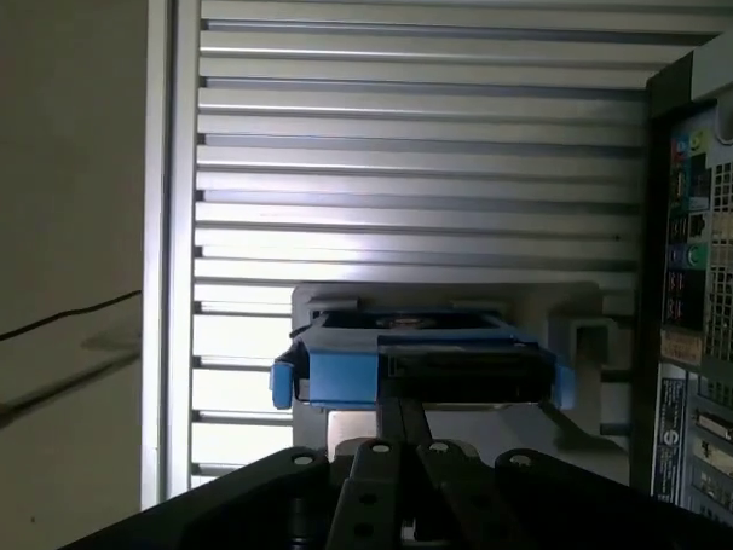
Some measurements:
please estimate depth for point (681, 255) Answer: 30.2 cm.
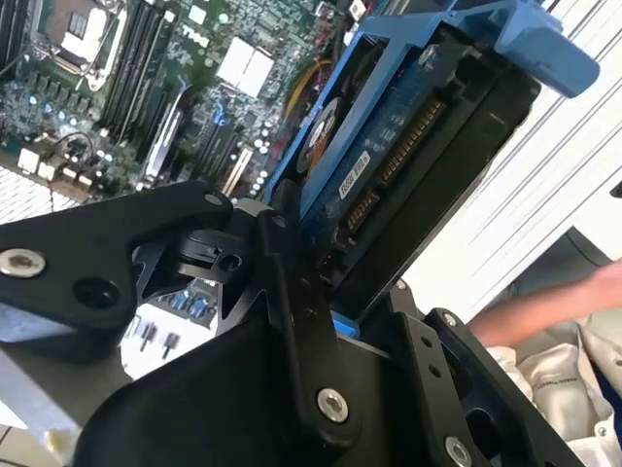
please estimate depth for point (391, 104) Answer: 10.8 cm.
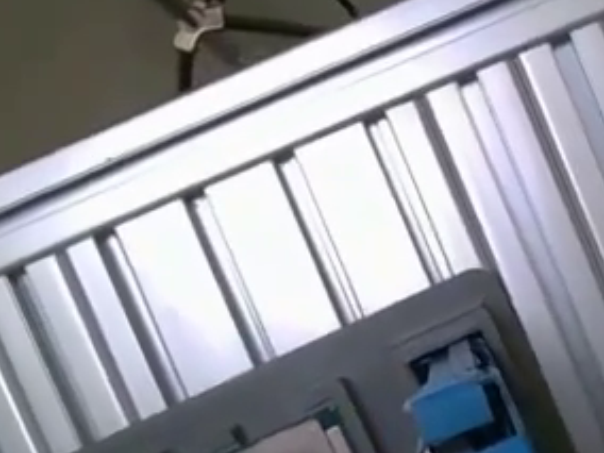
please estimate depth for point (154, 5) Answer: 115.5 cm.
